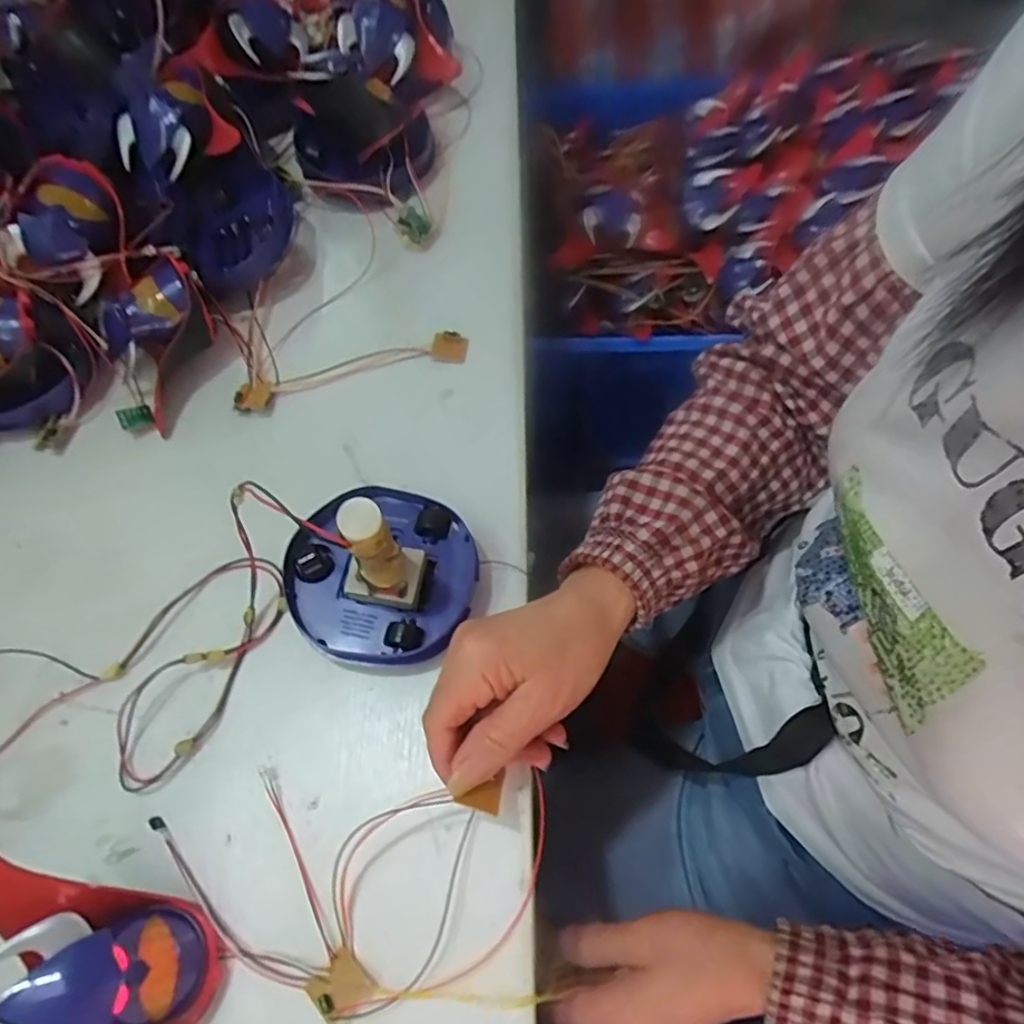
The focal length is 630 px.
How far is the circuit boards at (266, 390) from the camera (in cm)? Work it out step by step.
Edges: (233, 400), (468, 341)
Physical size: about 17.4 cm
Size in pixels = sqrt((468 - 233)^2 + (400 - 341)^2) = 242 px
Depth = focal length * physical size / size in pixels = 630 * 17.4 / 242 = 45.3 cm
